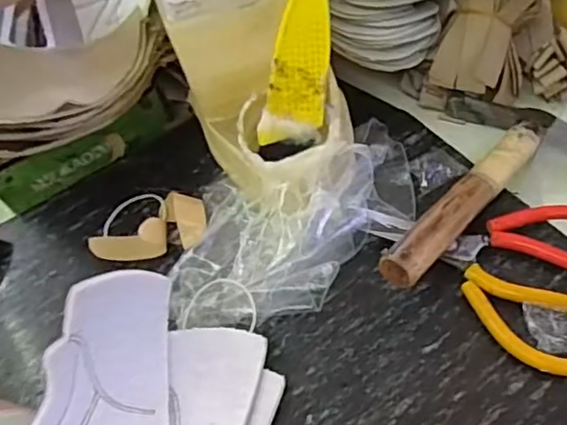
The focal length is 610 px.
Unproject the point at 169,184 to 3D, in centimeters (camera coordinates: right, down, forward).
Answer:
(-8.3, -2.1, 49.2)

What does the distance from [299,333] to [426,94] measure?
0.795 ft

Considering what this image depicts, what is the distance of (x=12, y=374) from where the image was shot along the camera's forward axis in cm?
41.8

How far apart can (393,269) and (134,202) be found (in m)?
0.224

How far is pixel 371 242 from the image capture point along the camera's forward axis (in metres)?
0.409

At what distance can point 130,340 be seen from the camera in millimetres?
369

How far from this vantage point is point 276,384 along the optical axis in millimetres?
364

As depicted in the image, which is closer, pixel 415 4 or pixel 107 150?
pixel 415 4

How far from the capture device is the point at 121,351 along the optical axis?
366 mm

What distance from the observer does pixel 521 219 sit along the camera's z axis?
38.4 cm

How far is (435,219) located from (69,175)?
1.025 feet

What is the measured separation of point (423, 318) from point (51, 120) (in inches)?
10.74

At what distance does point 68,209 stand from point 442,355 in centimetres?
30.3

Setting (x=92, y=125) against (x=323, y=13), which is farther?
(x=92, y=125)

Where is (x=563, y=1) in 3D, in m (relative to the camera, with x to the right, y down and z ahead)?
(0.250, -0.190, 0.513)

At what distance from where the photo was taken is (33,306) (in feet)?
1.479

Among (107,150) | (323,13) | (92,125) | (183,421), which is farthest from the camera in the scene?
(107,150)

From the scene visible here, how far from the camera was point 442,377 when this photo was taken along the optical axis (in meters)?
0.344

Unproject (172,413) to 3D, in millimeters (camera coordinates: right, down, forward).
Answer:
(-60, 114, 360)

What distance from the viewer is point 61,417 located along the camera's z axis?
343 mm

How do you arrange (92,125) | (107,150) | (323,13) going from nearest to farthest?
1. (323,13)
2. (92,125)
3. (107,150)

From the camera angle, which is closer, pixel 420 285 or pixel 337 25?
pixel 420 285

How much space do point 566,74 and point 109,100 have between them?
33.7 cm
